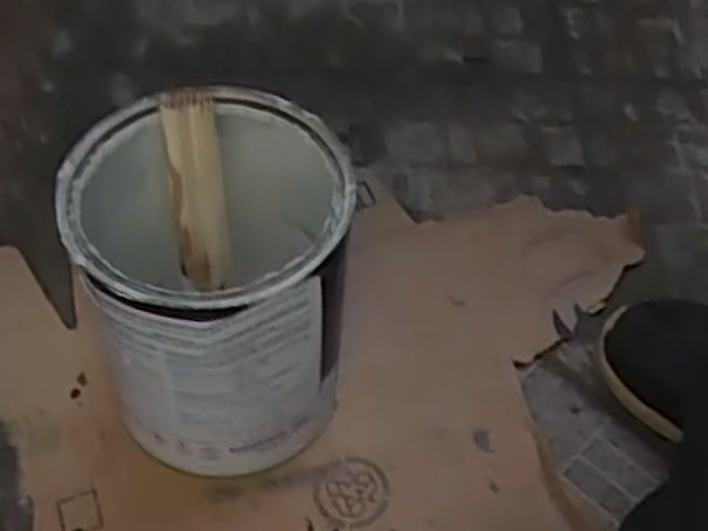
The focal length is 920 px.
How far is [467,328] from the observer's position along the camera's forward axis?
0.725 meters

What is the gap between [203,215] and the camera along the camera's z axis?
58.7 centimetres

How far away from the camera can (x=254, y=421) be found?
0.587 m

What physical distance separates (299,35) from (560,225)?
1.133 feet

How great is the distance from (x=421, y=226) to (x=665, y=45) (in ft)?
1.386

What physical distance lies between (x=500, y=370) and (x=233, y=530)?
0.235m

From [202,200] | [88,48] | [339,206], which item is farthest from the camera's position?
[88,48]

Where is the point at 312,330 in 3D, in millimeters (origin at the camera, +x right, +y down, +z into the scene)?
(-24, 39, 544)

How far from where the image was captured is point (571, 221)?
2.620ft

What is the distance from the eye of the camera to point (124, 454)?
644mm

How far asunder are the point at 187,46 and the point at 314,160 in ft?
1.331

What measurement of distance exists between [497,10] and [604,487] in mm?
563

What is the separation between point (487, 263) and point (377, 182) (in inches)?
4.98

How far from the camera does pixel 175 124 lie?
1.807 ft

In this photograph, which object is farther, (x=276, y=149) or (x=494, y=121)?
(x=494, y=121)

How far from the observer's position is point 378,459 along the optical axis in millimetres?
647

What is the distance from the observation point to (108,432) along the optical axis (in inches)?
25.74

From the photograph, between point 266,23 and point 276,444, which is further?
point 266,23

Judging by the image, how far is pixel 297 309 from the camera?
0.513m

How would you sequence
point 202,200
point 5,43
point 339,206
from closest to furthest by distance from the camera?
point 339,206
point 202,200
point 5,43

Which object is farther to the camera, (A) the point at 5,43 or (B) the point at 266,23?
(B) the point at 266,23

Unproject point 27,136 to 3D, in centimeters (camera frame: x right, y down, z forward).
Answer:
(-29.1, -11.6, 82.7)

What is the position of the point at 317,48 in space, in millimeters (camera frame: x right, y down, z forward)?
(-37, -222, 942)
